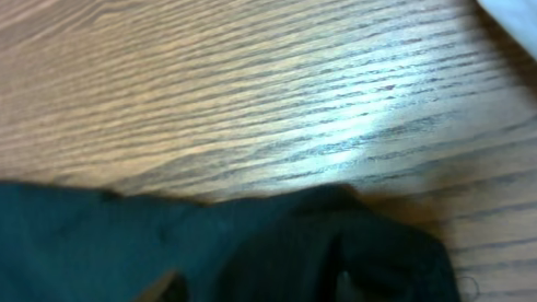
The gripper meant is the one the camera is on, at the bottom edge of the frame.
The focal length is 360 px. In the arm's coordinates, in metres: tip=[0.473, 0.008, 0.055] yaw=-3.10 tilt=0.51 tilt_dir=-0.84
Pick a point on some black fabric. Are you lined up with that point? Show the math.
Black fabric: pixel (38, 256)
Where the gripper would land: (309, 233)
Error right in the picture: about -0.164 m
Error up in the picture: about -0.029 m
Picture right, in the arm's axes = (cos(yaw), sin(yaw)) = (cos(-3.10), sin(-3.10)) = (-0.999, -0.042)
Picture up, in the arm's axes = (-sin(yaw), cos(yaw)) = (0.042, -0.999)
Move = error right * picture right + error up * picture up = -0.164 * (-0.999, -0.042) + (-0.029) * (0.042, -0.999) = (0.163, 0.036) m
New position = tip + move = (0.473, 0.008) + (0.163, 0.036) = (0.636, 0.044) m
Distance to move = sqrt(0.163^2 + 0.036^2) = 0.167 m
Lined up (within 0.02 m)? 0.167 >= 0.02, so no
